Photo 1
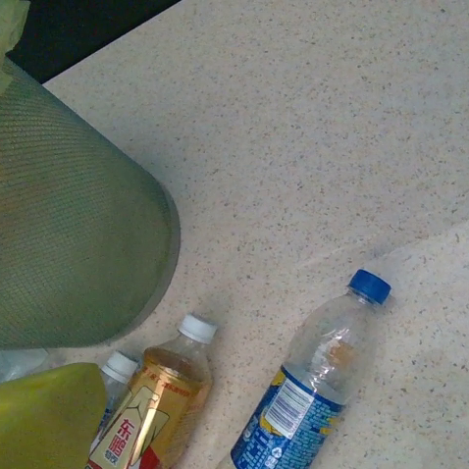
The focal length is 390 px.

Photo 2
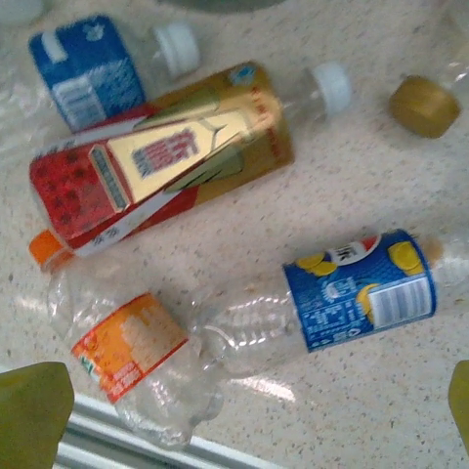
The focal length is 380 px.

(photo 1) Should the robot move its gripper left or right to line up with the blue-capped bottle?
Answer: Right
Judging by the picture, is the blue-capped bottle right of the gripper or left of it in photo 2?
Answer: Right
